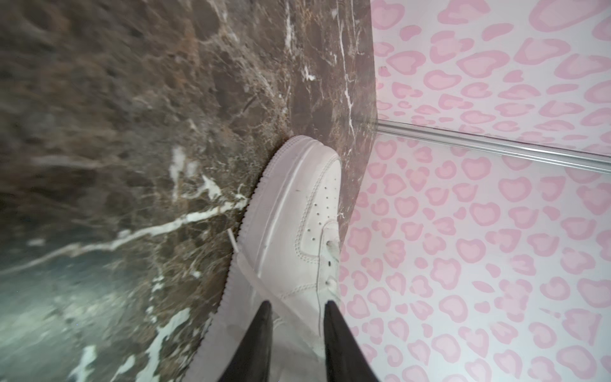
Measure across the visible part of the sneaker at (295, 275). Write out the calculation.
Real size ≈ 8.6 cm
Edge pixels: (233, 254), (338, 291)
Size in the image = √((338 − 233)² + (291 − 254)²) = 111 px
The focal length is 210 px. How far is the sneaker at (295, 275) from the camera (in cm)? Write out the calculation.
Depth = focal length × real size ÷ size in the image = 210 × 8.6 ÷ 111 = 16.3 cm
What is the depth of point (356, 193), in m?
0.665
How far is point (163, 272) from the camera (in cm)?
12.2
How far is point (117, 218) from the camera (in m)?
0.094
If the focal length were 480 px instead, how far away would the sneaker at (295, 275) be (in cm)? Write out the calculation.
Depth = focal length × real size ÷ size in the image = 480 × 8.6 ÷ 111 = 37.2 cm
